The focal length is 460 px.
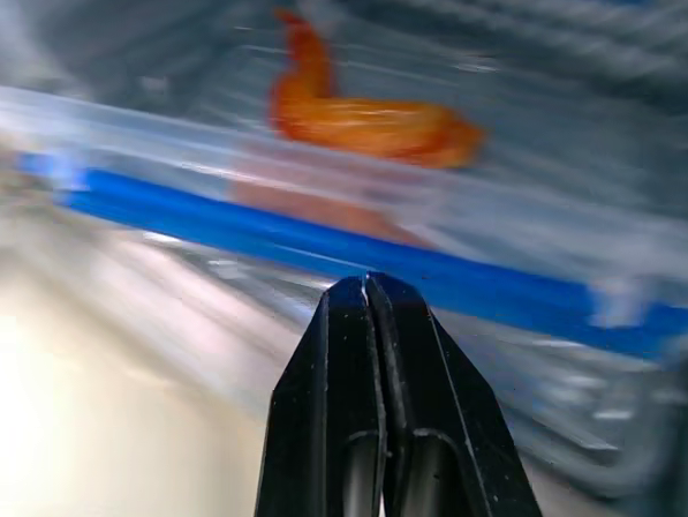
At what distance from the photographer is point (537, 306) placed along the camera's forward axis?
10.7 cm

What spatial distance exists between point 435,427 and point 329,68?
7.59 inches

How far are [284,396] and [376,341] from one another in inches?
0.67

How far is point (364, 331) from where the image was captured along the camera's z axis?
7.2 cm

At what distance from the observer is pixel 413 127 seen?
16.8 centimetres

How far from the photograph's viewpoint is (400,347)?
0.069 meters

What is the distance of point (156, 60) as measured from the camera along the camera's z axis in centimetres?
21.5

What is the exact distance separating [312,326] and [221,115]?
16.6cm

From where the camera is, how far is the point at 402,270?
11.4 centimetres

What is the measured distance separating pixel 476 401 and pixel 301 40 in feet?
0.664

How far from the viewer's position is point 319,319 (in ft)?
0.250

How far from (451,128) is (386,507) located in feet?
0.493

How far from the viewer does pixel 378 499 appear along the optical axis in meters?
0.061

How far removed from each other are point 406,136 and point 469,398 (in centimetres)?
12.6

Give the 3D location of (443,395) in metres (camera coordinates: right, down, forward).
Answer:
(0.014, 0.019, 0.063)

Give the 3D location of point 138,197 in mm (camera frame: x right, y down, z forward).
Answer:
(-65, -19, 143)

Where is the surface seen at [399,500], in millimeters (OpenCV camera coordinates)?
(8, 33, 62)

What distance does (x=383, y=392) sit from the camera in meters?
0.064
